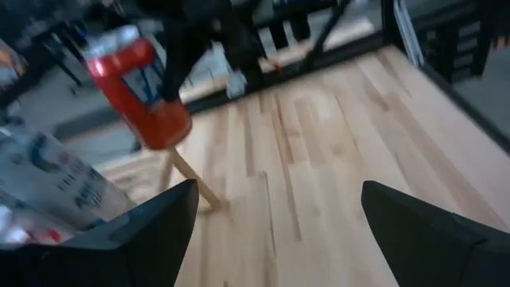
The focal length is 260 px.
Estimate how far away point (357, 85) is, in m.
0.59
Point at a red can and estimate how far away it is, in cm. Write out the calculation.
Location: (126, 70)
Edge pixels: (114, 107), (164, 72)
Apparent span = sqrt((164 - 114)^2 + (107 - 72)^2) = 61 px
Physical span ≈ 6.1 cm
Distance from the camera = focal length * physical span / apparent span = 260 * 6.1 / 61 = 26.0 cm
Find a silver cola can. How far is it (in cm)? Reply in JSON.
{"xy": [53, 186], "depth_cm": 22.1}
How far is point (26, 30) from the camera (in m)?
3.46
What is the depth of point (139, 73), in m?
0.24
